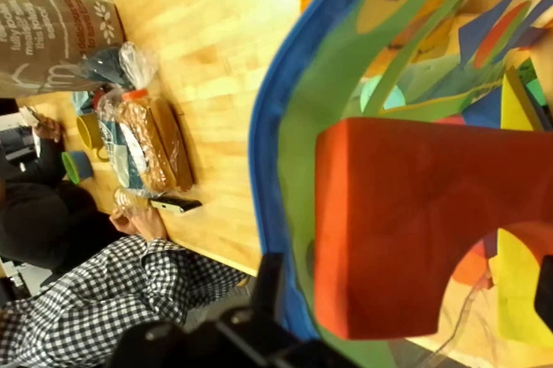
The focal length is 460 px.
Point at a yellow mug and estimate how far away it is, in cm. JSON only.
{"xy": [88, 120], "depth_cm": 113.2}
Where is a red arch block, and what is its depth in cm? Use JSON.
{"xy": [426, 184], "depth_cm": 15.9}
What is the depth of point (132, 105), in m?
0.901
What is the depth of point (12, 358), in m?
1.081
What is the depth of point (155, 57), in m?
0.907
